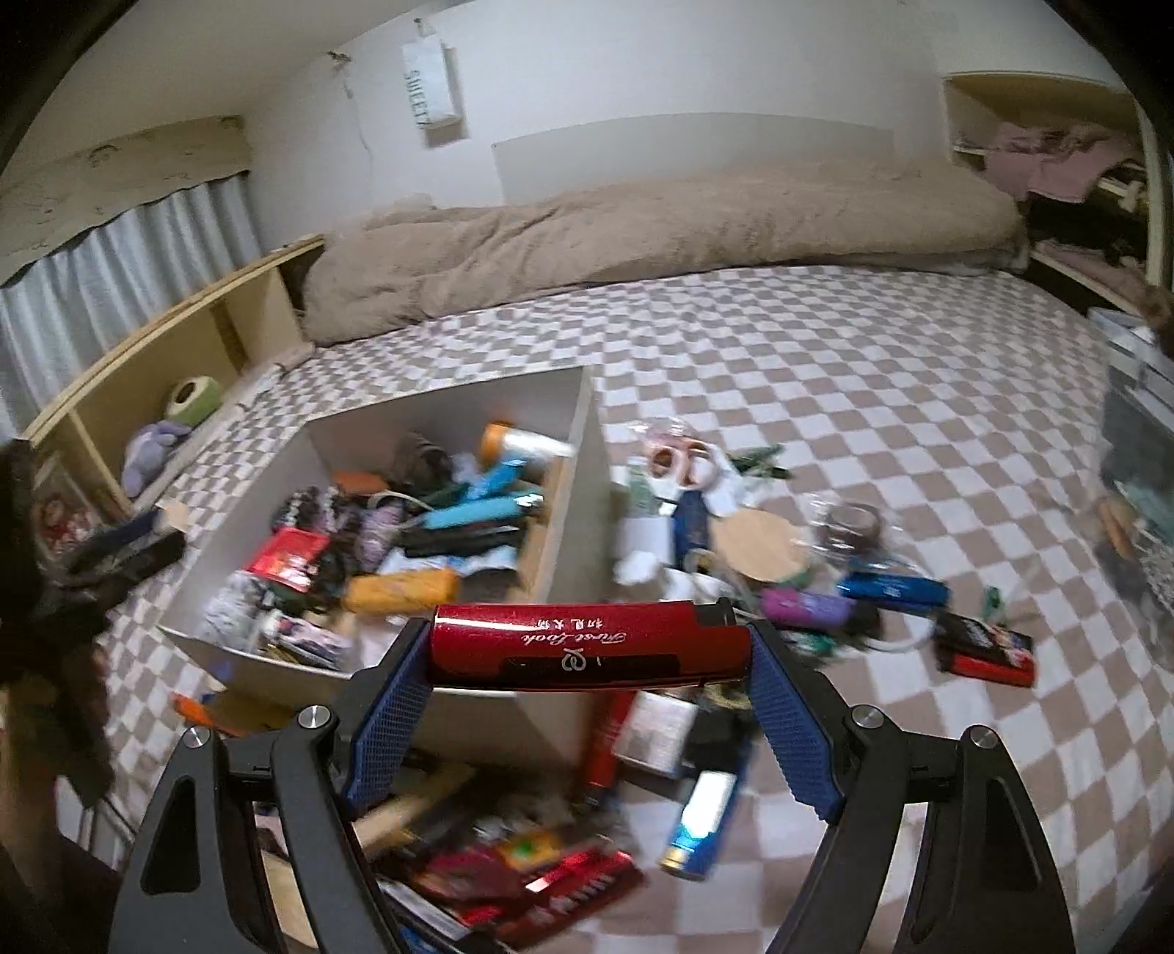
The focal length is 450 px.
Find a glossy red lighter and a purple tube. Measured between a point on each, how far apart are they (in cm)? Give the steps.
Glossy red lighter: pixel (588, 646), depth ≈ 10.2 cm
Purple tube: pixel (804, 607), depth ≈ 24.1 cm
Difference in the image plane ≈ 12.9 cm
Depth difference = 24.1 - 10.2 = 13.9 cm
Distance = √(difference in the image plane² + depth difference²) = √(12.9² + 13.9²) = 19.0 cm
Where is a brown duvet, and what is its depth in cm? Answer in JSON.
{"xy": [661, 228], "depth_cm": 82.6}
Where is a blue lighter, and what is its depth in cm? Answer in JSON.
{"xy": [892, 589], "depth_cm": 24.7}
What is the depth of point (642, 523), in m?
0.330
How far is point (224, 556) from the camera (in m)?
0.290
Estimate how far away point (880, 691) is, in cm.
21.0
